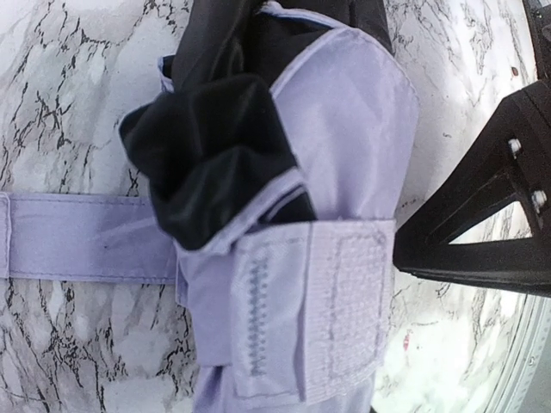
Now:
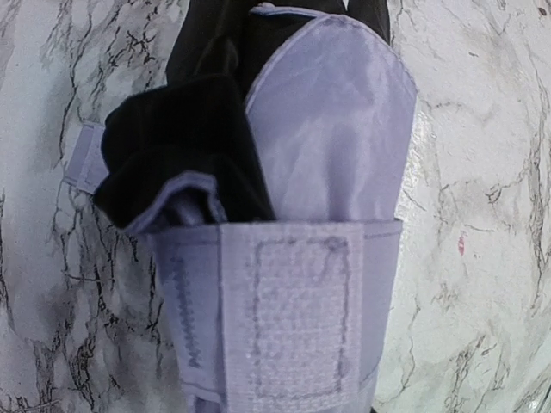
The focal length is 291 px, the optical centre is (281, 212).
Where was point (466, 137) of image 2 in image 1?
hidden
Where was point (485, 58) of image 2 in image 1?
[457, 139]
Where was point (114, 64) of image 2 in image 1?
[23, 143]
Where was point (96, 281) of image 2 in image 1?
[42, 400]
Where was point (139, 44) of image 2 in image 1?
[53, 115]
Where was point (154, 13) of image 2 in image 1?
[73, 66]
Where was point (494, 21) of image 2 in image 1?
[471, 89]
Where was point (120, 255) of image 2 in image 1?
[63, 379]
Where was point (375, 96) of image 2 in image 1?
moved
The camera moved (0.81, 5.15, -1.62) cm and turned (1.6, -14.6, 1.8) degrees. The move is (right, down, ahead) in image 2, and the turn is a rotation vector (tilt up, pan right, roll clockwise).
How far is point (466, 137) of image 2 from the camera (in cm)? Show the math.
In image 1: hidden, so can't triangulate
Estimated depth ~ 12.6 cm
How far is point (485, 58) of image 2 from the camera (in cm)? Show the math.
In image 1: (457, 139)
Lens distortion: too large to triangulate
Estimated depth ~ 13.0 cm
